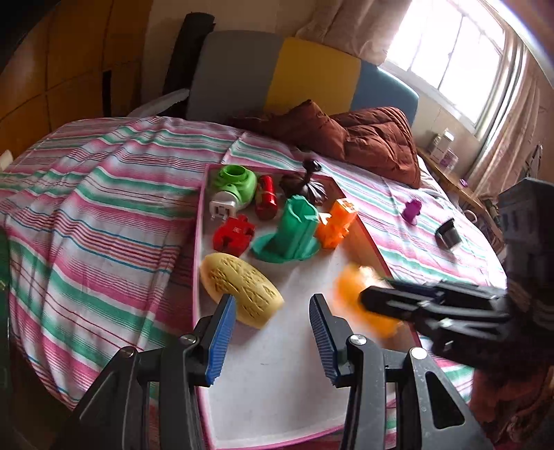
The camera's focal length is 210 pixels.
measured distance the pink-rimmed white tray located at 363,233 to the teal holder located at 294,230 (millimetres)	105
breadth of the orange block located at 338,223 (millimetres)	31
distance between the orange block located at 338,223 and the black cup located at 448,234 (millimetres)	338
